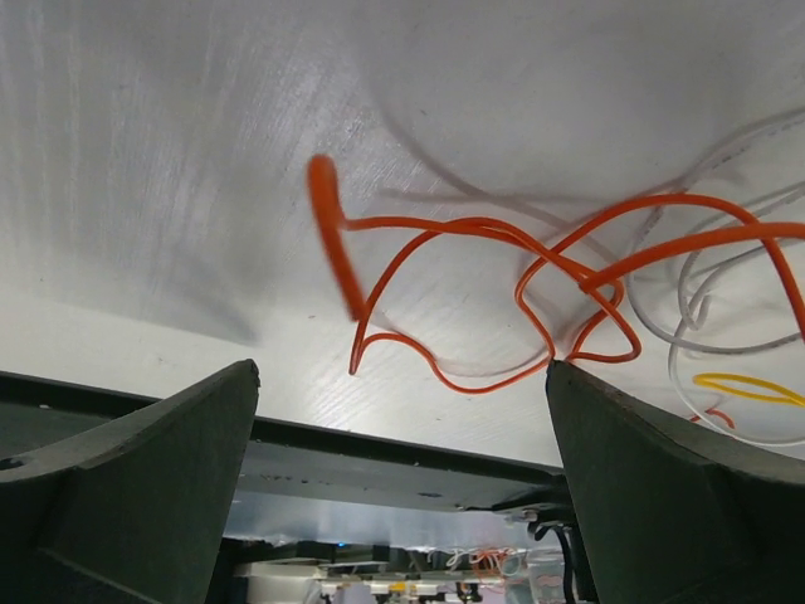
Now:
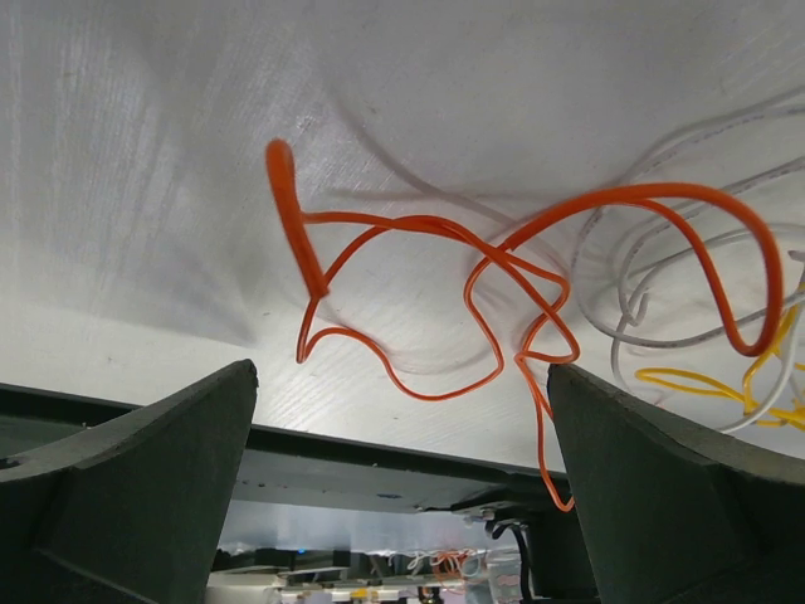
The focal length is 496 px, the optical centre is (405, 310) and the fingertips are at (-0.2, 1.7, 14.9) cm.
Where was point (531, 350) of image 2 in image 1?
[582, 351]
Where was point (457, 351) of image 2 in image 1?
[505, 353]
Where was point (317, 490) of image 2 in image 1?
[358, 487]
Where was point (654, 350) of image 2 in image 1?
[715, 356]
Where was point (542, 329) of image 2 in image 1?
[594, 330]
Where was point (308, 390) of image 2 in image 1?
[352, 391]
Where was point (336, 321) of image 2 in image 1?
[382, 325]
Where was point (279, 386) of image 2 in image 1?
[323, 387]
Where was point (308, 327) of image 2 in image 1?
[361, 341]
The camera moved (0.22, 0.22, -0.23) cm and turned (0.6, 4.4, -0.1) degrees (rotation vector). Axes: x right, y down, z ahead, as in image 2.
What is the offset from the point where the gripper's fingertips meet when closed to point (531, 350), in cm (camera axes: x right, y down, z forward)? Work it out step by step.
Same point in image 1: (582, 351)
Lens distortion: small
With the camera's turn undone = (582, 351) rotated by (-0.6, -4.4, 0.1) degrees = (540, 355)
Shift in x = 540 - 531 = 9 px, too small to triangulate
Depth ≈ 15.9 cm
Right of the camera = (x - centre x) · depth / focal length = (531 - 405) · 15.9 / 496 = 4.0 cm
Down from the camera = (y - centre y) · depth / focal length = (350 - 310) · 15.9 / 496 = 1.3 cm
From the fingertips = (right, down, depth) - fingertips = (4.0, 1.3, 15.9) - (-0.2, 1.7, 14.9) = (4.2, -0.4, 1.0) cm
Between the fingers? maybe
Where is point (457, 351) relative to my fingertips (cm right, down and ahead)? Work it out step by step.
Same point in image 1: (505, 353)
Lens distortion: small
With the camera's turn undone = (505, 353) rotated by (-0.6, -4.4, 0.1) degrees = (466, 358)
Shift in x = 466 - 457 = 9 px, too small to triangulate
Depth ≈ 16.0 cm
Right of the camera = (x - centre x) · depth / focal length = (457 - 405) · 16.0 / 496 = 1.7 cm
Down from the camera = (y - centre y) · depth / focal length = (351 - 310) · 16.0 / 496 = 1.3 cm
From the fingertips = (right, down, depth) - fingertips = (1.7, 1.3, 16.0) - (-0.2, 1.7, 14.9) = (1.9, -0.4, 1.1) cm
Between the fingers? maybe
